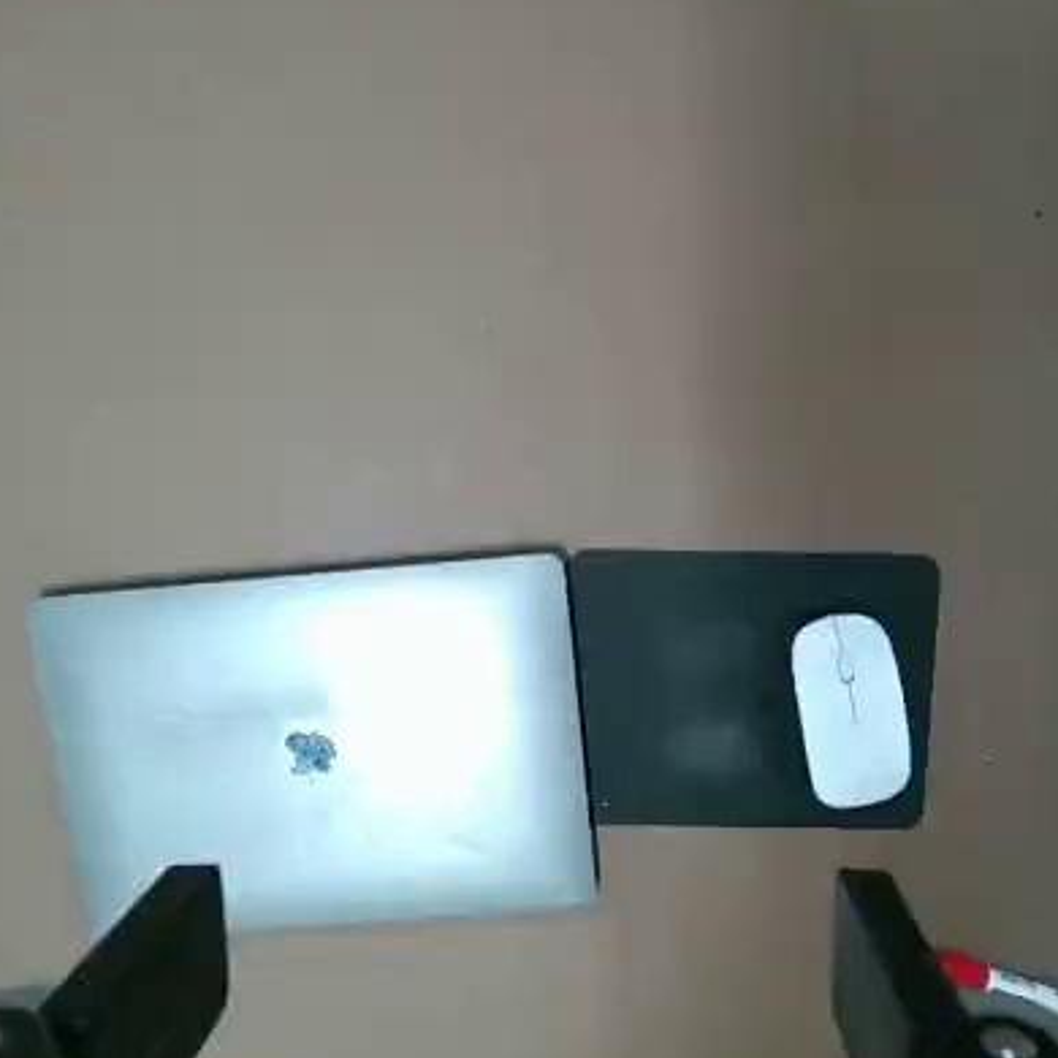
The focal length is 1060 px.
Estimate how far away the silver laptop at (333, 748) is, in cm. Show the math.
Actual span ≈ 30.1 cm
Opposite edges: (59, 772), (578, 728)
Apparent span = sqrt((578 - 59)^2 + (772 - 728)^2) = 521 px
Distance = focal length * actual span / apparent span = 1060 * 30.1 / 521 = 61.2 cm
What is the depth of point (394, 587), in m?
0.58
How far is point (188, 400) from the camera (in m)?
0.58
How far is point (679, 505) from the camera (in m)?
0.59
